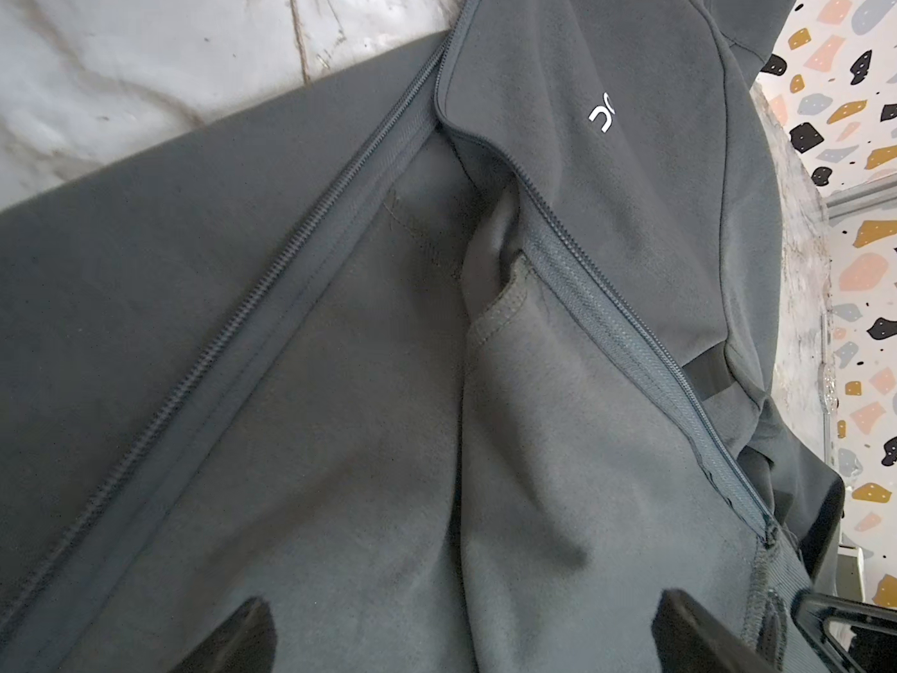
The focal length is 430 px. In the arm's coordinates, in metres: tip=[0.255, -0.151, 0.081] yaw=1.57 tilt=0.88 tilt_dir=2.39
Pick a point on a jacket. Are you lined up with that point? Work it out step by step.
Jacket: at (121, 371)
Where the gripper would land, going straight down: (335, 563)
Offset right in the picture ≈ -0.060 m
Offset up in the picture ≈ 0.056 m
Picture right, in the arm's axes = (cos(yaw), sin(yaw)) = (cos(1.57), sin(1.57)) = (0.001, 1.000)
Picture up, in the arm's axes = (-sin(yaw), cos(yaw)) = (-1.000, 0.001)
Move = offset right × picture right + offset up × picture up = -0.060 × (0.001, 1.000) + 0.056 × (-1.000, 0.001) = (-0.056, -0.060) m
New position = tip + move = (0.255, -0.151) + (-0.056, -0.060) = (0.199, -0.211) m
Distance to move = √((-0.056)² + (-0.060)²) = 0.082 m
Lined up (within 0.02 m)? 0.082 ≥ 0.02, so no
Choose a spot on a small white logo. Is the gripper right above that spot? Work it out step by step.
Small white logo: at (603, 110)
Where the gripper would land, going straight down: (335, 563)
Offset right in the picture ≈ 0.117 m
Offset up in the picture ≈ 0.189 m
Picture right, in the arm's axes = (cos(yaw), sin(yaw)) = (cos(1.57), sin(1.57)) = (0.001, 1.000)
Picture up, in the arm's axes = (-sin(yaw), cos(yaw)) = (-1.000, 0.001)
Move = offset right × picture right + offset up × picture up = 0.117 × (0.001, 1.000) + 0.189 × (-1.000, 0.001) = (-0.189, 0.117) m
New position = tip + move = (0.255, -0.151) + (-0.189, 0.117) = (0.066, -0.034) m
Distance to move = √((-0.189)² + 0.117²) = 0.222 m
Lined up (within 0.02 m)? 0.222 ≥ 0.02, so no
